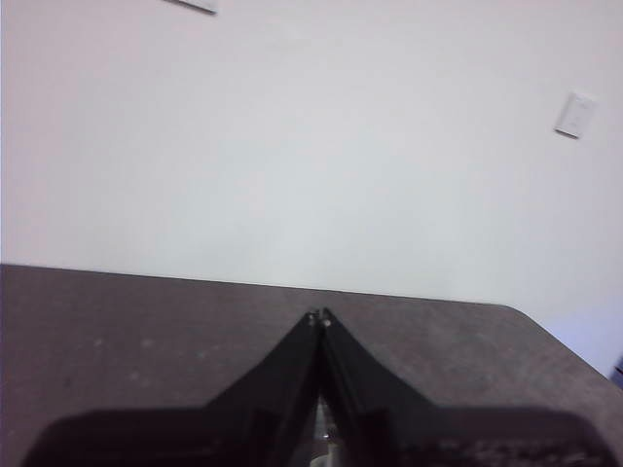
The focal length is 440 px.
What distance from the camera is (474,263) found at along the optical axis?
43.77 inches

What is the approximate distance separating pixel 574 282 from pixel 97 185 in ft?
4.13

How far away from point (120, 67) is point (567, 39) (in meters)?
0.87

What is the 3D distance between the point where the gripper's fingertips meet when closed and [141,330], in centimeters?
60.1

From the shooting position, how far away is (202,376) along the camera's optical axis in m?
0.61

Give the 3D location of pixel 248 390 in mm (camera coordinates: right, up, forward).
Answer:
(-13, -30, 85)

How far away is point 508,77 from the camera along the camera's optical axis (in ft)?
3.00

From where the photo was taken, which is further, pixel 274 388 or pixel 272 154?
pixel 272 154

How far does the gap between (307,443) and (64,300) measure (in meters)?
0.68

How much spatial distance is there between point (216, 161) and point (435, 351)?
55.4cm

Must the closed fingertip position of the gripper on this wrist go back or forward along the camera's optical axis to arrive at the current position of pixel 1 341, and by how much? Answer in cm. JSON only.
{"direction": "forward", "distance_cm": 42.3}

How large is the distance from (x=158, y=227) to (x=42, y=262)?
0.19m

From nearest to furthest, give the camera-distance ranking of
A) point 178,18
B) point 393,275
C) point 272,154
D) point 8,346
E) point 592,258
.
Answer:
point 8,346 < point 178,18 < point 272,154 < point 393,275 < point 592,258

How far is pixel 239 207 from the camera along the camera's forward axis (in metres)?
0.82

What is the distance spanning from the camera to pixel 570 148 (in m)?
1.06

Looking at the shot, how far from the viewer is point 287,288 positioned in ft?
3.02

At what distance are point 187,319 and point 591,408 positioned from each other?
0.79m

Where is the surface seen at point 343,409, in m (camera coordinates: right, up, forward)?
(0.005, -0.034, 0.086)

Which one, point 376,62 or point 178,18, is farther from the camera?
point 376,62

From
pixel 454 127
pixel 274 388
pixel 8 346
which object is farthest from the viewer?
pixel 454 127

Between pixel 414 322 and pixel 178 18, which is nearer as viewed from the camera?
pixel 178 18

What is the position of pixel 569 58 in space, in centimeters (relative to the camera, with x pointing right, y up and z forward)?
(53.6, 37.5, 94.9)

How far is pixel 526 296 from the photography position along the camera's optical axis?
1238 mm

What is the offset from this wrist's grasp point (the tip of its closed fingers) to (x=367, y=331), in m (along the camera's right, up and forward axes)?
(0.095, -0.163, 0.730)

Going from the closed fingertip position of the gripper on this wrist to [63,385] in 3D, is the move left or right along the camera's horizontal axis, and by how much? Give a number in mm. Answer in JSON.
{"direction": "left", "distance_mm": 302}

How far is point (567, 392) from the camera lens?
2.924 ft

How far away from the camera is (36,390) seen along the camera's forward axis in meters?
0.51
